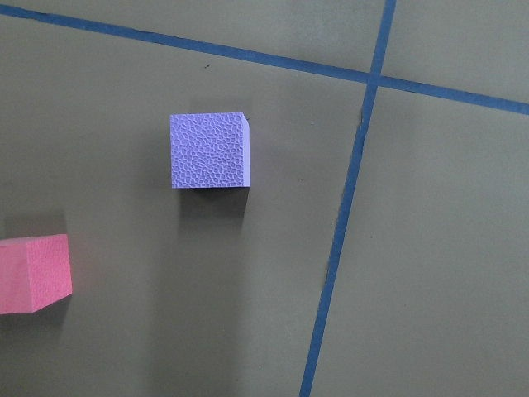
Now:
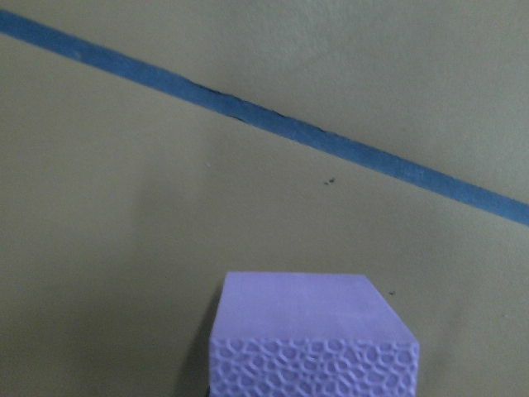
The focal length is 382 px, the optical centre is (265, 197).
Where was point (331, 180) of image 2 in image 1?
[208, 65]
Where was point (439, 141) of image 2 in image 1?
[259, 37]
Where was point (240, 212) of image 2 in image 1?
[167, 87]
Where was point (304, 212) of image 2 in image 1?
[197, 82]
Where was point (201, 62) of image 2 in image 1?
[140, 20]
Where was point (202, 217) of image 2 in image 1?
[149, 92]
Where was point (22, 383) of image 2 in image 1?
[76, 184]
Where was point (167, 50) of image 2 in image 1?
[125, 17]
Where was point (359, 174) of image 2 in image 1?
[222, 60]
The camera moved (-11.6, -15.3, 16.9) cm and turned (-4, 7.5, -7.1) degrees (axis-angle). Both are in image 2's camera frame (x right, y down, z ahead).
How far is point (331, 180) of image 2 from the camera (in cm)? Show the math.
Match in image 1: (208, 65)
Lens distortion: small
With the camera's turn undone = (208, 65) rotated by (4, -7.5, 7.1) degrees = (173, 21)
Parallax in y = 21 - 180 = -159 px
Pixels from centre = 21 - 197 = -176 px
Depth = (focal length × move down - pixels from centre × move ahead) / parallax = (382 × (-15.3) - (-176) × 16.9) / (-159) = (-5844.6 - (-2974.4)) / (-159) = -2870.2 / (-159) = 18.1 cm
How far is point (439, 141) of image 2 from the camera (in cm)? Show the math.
Match in image 1: (259, 37)
Lens distortion: small
With the camera's turn undone = (259, 37) rotated by (4, -7.5, 7.1) degrees = (230, 1)
Parallax in x = 230 - 439 = -209 px
Pixels from centre = 230 - 265 = -35 px
Depth = (focal length × move right - pixels from centre × move ahead) / parallax = (382 × (-11.6) - (-35) × 16.9) / (-209) = (-4431.2 - (-591.5)) / (-209) = -3839.7 / (-209) = 18.4 cm
